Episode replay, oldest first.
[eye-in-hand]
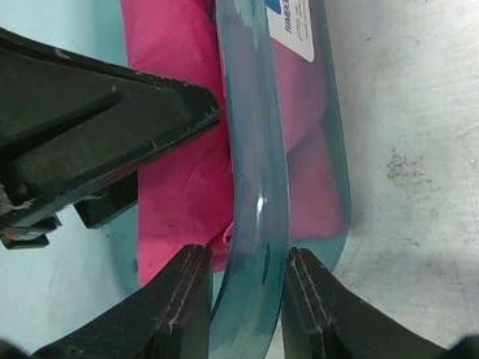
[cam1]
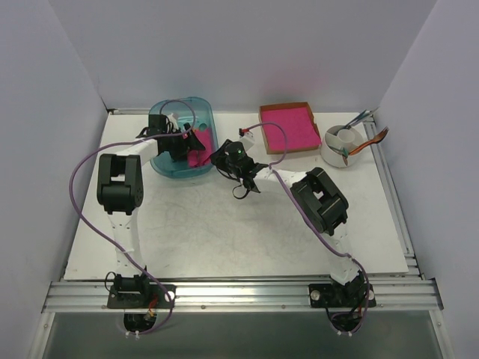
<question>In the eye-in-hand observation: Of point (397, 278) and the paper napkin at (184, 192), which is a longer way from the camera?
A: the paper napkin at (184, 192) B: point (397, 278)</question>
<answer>A</answer>
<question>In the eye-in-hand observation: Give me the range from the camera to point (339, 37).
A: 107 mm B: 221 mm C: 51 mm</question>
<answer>B</answer>
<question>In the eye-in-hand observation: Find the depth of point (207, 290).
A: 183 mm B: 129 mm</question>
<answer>B</answer>
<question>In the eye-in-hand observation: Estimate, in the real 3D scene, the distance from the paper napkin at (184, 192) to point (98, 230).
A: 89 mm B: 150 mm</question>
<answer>B</answer>
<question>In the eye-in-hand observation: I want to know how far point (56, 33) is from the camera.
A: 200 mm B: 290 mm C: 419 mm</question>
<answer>C</answer>
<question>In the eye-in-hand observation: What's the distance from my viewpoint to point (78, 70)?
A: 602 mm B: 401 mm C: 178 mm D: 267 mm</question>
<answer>C</answer>
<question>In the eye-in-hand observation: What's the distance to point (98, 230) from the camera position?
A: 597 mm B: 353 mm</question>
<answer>B</answer>
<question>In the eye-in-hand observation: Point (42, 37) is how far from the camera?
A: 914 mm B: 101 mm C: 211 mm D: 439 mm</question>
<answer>D</answer>
